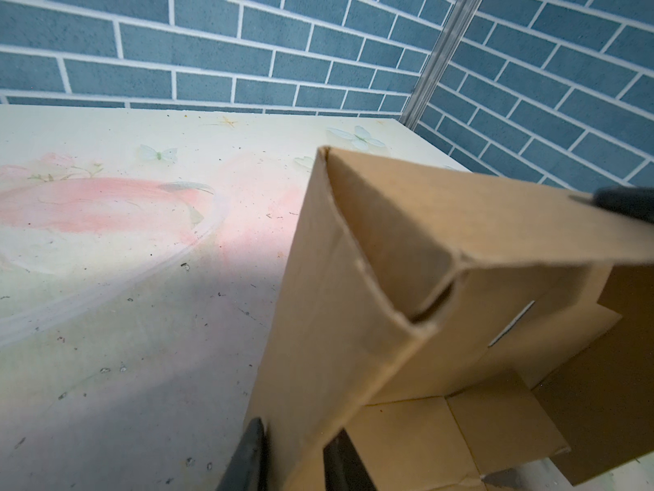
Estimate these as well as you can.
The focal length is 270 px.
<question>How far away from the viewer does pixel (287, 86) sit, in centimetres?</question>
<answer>50.9 centimeters</answer>
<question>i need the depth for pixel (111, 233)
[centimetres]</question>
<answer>21.3 centimeters</answer>
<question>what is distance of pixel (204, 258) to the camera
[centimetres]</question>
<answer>22.8 centimeters</answer>
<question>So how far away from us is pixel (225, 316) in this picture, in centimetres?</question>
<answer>19.7 centimeters</answer>
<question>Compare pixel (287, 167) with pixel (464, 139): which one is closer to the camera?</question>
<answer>Pixel (287, 167)</answer>
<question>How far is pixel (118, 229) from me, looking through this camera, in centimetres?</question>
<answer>21.7 centimeters</answer>
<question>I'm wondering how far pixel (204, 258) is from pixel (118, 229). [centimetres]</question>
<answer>7.7 centimeters</answer>
